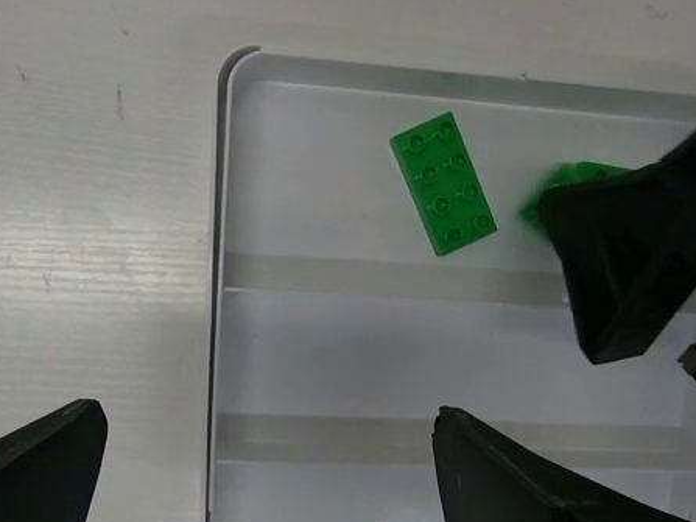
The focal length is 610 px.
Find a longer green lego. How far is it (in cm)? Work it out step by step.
Pixel: (432, 153)
Endpoints: (420, 125), (468, 243)
Size in pixels = sqrt((468 - 420)**2 + (243 - 125)**2) = 127 px
Actual size ~ 6.2 cm
Distance from the camera = focal length * actual size / size in pixels = 610 * 6.2 / 127 = 29.8 cm
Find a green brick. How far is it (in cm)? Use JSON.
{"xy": [562, 172], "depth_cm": 31.5}
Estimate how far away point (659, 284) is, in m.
0.18
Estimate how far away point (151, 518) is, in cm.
31.9
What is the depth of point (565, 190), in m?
0.23
